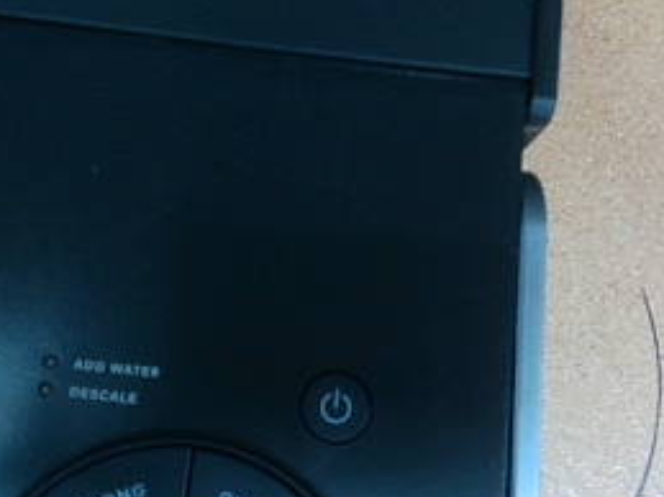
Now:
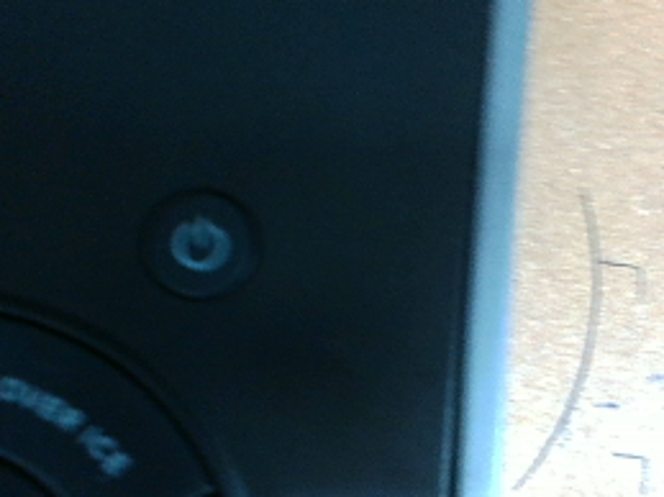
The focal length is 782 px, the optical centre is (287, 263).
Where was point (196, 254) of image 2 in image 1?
[333, 413]
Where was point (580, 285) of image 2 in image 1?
[645, 379]
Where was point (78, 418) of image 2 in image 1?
out of view
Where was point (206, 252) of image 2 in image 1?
[341, 411]
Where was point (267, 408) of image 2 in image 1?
out of view
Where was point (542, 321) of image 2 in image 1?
[611, 413]
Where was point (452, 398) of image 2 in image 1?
out of view
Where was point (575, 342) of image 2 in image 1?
[642, 432]
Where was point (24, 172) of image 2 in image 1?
[231, 362]
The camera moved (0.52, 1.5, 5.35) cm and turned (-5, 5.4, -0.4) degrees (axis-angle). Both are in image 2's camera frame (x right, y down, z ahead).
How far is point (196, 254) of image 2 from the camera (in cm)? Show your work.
In image 1: (333, 413)
Lens distortion: small
With the camera's turn undone = (333, 413) rotated by (5, -5.4, 0.4) degrees = (258, 343)
Shift in y = 343 - 254 = 89 px
Pixels from centre = 343 - 263 = 80 px
Depth = (focal length · move down - pixels from centre · move ahead) / shift = (782 · 1.5 - 80 · 5.35) / 89 = (1173 - 428) / 89 = 745 / 89 = 8.4 cm
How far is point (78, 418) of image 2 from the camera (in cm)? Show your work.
In image 1: out of view, so can't triangulate
Depth by eye ≈ 8.1 cm
